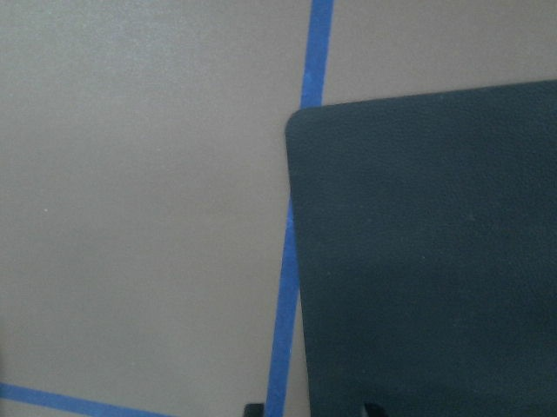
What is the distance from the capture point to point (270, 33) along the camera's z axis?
0.184 metres

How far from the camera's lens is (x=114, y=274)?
0.703ft

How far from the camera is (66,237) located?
214mm

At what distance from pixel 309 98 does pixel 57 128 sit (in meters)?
0.129

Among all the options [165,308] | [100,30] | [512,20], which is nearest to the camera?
[512,20]

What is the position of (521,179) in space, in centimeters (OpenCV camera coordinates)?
(10.8, -1.2, 17.8)

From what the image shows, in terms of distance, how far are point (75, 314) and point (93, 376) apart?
38 mm

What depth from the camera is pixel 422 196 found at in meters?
0.185

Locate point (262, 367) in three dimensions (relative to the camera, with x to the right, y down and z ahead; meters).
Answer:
(-0.009, 0.085, 0.212)

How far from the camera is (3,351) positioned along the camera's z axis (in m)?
0.231

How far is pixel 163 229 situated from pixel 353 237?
9.7 centimetres

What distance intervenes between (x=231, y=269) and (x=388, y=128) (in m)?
0.103

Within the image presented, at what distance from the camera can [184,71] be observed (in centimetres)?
19.1

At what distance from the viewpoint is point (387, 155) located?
18.5 cm

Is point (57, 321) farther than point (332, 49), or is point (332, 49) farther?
point (57, 321)

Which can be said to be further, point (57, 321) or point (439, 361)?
point (57, 321)

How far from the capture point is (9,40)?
0.201m

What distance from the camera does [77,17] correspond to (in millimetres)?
194

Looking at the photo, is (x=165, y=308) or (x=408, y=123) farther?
(x=165, y=308)

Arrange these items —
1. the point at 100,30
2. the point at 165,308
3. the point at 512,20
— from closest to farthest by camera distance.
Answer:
the point at 512,20 < the point at 100,30 < the point at 165,308

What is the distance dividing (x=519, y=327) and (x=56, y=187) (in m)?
0.239

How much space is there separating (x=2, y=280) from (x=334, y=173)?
0.193 metres

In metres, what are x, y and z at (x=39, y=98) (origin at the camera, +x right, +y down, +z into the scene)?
(-0.121, -0.055, 0.204)
